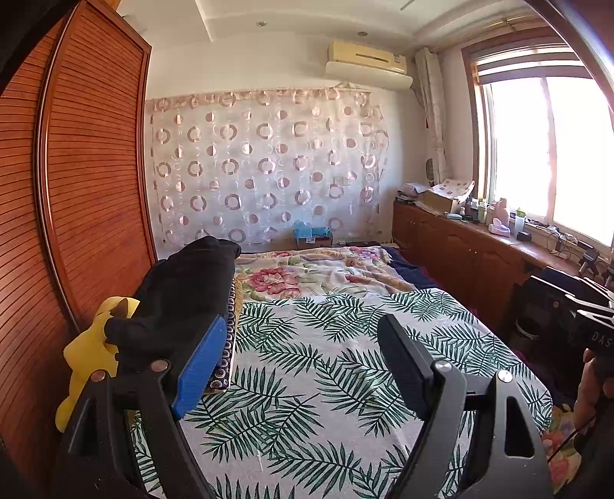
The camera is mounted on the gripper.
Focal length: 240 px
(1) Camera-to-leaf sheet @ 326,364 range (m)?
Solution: Around 0.35m
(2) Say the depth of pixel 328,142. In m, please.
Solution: Around 1.95m
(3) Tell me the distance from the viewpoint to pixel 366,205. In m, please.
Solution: Around 2.21m
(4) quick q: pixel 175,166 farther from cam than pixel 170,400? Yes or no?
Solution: Yes
